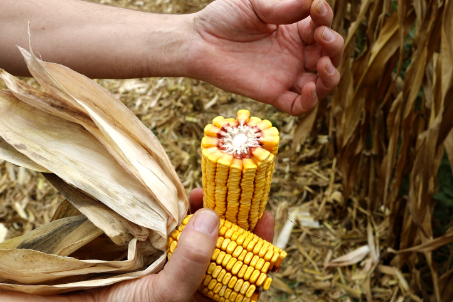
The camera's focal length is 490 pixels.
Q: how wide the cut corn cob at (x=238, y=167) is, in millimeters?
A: 46 millimeters
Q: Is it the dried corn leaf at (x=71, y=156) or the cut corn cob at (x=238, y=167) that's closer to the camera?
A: the cut corn cob
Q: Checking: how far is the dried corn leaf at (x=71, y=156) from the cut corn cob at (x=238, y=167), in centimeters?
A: 12.5 centimeters
